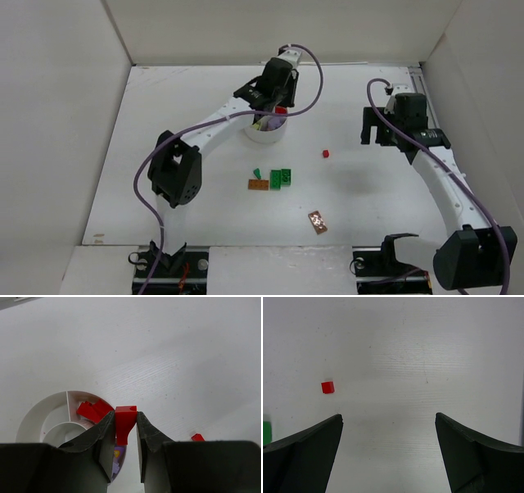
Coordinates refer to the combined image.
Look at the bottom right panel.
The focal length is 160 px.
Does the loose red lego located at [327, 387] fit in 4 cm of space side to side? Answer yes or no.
Yes.

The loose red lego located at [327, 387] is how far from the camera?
28.9 cm.

